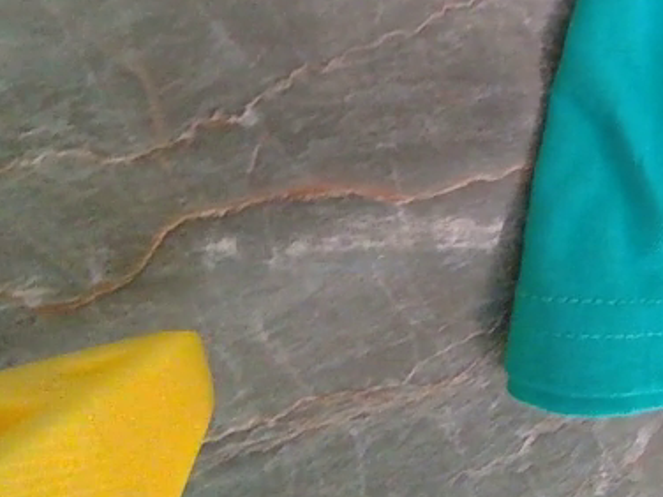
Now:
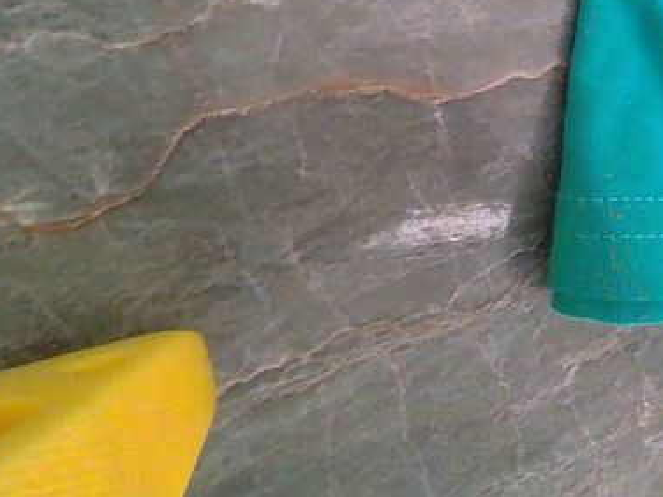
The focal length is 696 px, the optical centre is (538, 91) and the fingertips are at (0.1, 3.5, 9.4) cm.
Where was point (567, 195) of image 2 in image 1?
[522, 291]
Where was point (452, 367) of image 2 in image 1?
[408, 434]
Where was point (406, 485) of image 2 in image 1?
out of view
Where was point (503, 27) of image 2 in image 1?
[466, 136]
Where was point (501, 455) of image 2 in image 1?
out of view
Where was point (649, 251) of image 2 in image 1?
[593, 350]
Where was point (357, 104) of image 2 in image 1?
[324, 206]
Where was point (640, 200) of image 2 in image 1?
[589, 301]
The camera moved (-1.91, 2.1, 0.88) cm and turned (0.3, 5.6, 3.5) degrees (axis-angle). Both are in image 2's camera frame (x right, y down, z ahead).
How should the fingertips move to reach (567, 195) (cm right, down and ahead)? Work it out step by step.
Match in image 1: (522, 291)
Lens distortion: small
Corrected for the turn = (522, 291) rotated by (-0.3, -5.6, -3.5) degrees = (466, 299)
Disparity in y = 299 - 195 = 104 px
Pixels from centre = 299 - 91 = 208 px
Depth = (focal length * move down - pixels from centre * move ahead) / disparity = (696 * 2.1 - 208 * 0.88) / 104 = (1461.6 - 183.04) / 104 = 1278.56 / 104 = 12.3 cm
Right of the camera = (x - centre x) * depth / focal length = (567 - 538) * 12.3 / 696 = 0.5 cm
Down from the camera = (y - centre y) * depth / focal length = (195 - 91) * 12.3 / 696 = 1.8 cm
From the fingertips = (right, down, depth) - fingertips = (0.5, 1.8, 12.3) - (0.1, 3.5, 9.4) = (0.4, -1.7, 2.9) cm
If I closed now, would that point be between the fingertips? no
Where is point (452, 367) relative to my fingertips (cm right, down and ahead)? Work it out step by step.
Match in image 1: (408, 434)
Lens distortion: small
Corrected for the turn = (408, 434) rotated by (-0.3, -5.6, -3.5) degrees = (358, 456)
Disparity in x = 358 - 452 = -94 px
Pixels from centre = 358 - 538 = -180 px
Depth = (focal length * move right - pixels from centre * move ahead) / disparity = (696 * (-1.91) - (-180) * 0.88) / (-94) = (-1329.36 - (-158.4)) / (-94) = -1170.96 / (-94) = 12.5 cm
Right of the camera = (x - centre x) * depth / focal length = (452 - 538) * 12.5 / 696 = -1.5 cm
Down from the camera = (y - centre y) * depth / focal length = (367 - 91) * 12.5 / 696 = 5.0 cm
From the fingertips = (right, down, depth) - fingertips = (-1.5, 5.0, 12.5) - (0.1, 3.5, 9.4) = (-1.6, 1.5, 3.1) cm
If I closed now, would that point be between the fingertips? no
